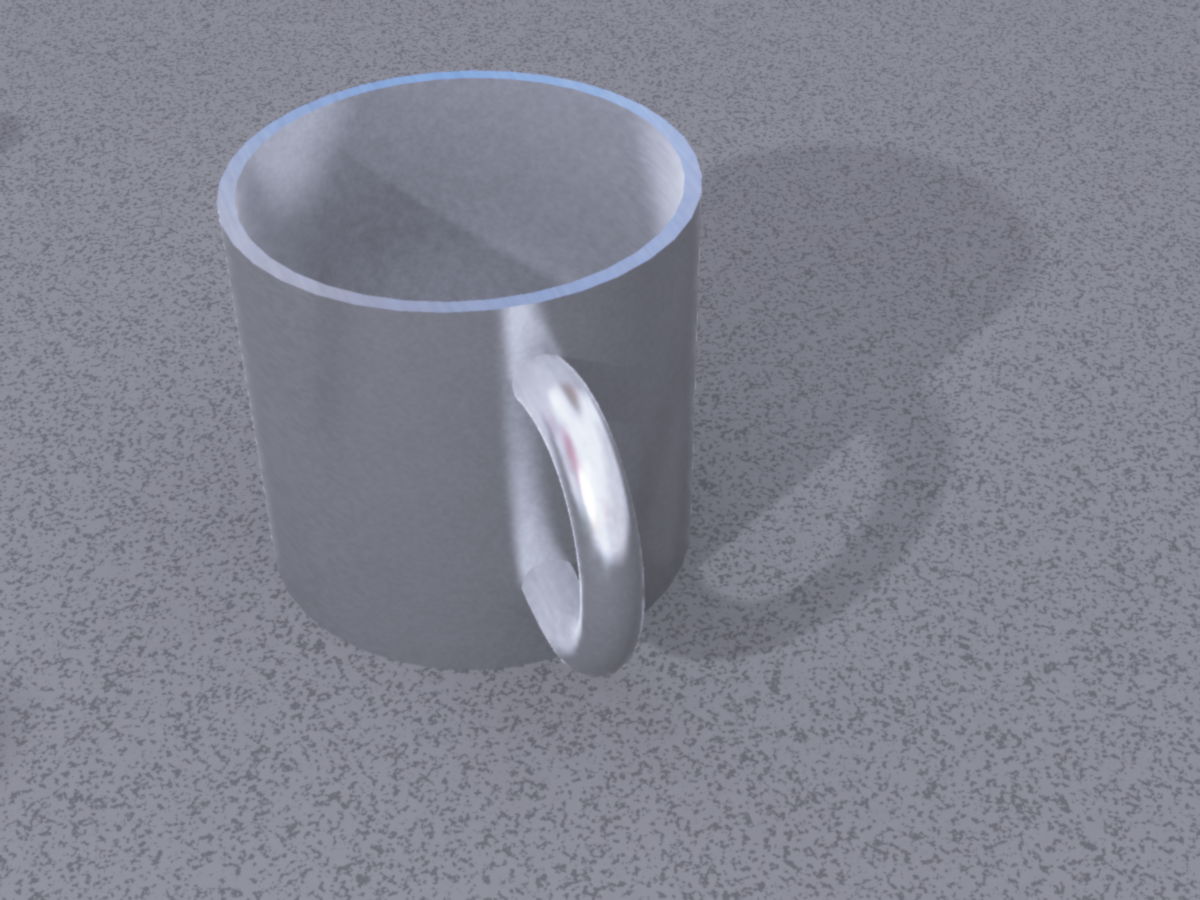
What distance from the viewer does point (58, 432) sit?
1.236 ft

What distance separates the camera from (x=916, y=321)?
40.7 centimetres

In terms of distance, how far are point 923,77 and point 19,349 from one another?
26.4 cm

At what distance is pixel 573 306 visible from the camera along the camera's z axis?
0.28 m

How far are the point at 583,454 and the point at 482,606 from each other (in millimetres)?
58

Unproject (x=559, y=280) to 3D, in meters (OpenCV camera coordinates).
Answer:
(-0.008, -0.035, 0.359)

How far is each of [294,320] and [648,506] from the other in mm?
74

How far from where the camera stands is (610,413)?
29.4 cm

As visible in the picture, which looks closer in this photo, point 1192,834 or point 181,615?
point 1192,834

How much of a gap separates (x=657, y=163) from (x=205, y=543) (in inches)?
4.60

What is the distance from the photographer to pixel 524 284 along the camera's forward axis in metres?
0.36

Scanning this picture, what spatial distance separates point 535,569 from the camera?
0.31 m

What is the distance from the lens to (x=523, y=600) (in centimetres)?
31.1

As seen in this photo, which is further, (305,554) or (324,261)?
(324,261)

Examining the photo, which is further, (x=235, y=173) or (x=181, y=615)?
(x=181, y=615)

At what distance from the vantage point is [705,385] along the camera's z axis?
38.8 centimetres

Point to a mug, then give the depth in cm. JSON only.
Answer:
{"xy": [452, 392], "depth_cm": 28.1}

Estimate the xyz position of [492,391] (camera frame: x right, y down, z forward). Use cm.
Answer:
(-1.7, -0.9, 28.1)
